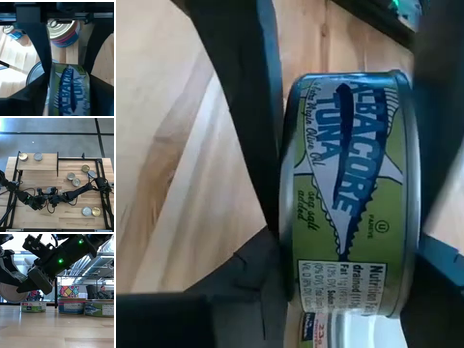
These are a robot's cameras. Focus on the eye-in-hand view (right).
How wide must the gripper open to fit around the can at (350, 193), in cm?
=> 3.4 centimetres
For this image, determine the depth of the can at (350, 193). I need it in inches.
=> 2.9 inches
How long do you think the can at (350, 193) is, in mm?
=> 67 millimetres
